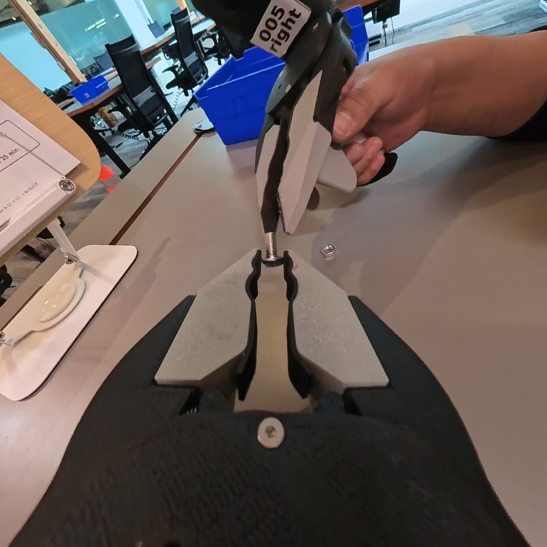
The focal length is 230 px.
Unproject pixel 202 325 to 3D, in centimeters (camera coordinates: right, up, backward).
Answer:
(-2.5, -1.8, -8.1)

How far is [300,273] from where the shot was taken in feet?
0.356

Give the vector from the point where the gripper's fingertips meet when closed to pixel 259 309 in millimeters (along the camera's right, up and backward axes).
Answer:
(-13, -51, -77)

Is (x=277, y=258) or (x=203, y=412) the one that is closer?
(x=203, y=412)

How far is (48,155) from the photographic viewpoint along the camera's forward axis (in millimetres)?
243

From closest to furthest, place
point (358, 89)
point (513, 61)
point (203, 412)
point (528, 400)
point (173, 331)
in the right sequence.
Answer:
point (203, 412) < point (173, 331) < point (528, 400) < point (358, 89) < point (513, 61)

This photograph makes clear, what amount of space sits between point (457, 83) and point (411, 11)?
4.666m

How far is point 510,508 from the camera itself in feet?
0.377

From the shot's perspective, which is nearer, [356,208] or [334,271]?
[334,271]

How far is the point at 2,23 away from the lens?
388.4cm

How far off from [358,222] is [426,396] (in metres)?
0.222

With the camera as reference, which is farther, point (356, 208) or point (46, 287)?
point (46, 287)

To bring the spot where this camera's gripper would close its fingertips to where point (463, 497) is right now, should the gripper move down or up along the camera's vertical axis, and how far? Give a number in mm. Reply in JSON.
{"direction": "down", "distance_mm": 57}

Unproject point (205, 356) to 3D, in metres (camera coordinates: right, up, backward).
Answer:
(-0.021, -0.025, -0.070)

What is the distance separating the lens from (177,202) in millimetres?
418

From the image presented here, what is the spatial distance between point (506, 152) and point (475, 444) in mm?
290

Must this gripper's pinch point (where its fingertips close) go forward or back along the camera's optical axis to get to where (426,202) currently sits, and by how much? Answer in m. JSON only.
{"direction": "forward", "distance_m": 0.089}

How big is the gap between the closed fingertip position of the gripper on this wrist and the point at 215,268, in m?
0.150

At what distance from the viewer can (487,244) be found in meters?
0.196

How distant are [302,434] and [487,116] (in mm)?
308

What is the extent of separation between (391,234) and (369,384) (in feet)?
0.675

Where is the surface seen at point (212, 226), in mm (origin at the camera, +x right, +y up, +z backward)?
(-89, 70, -338)

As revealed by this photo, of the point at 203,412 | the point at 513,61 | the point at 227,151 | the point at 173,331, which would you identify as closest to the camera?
the point at 203,412

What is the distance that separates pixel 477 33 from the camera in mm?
2143

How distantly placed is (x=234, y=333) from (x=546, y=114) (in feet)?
1.106

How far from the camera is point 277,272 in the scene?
250mm

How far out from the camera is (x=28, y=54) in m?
4.029
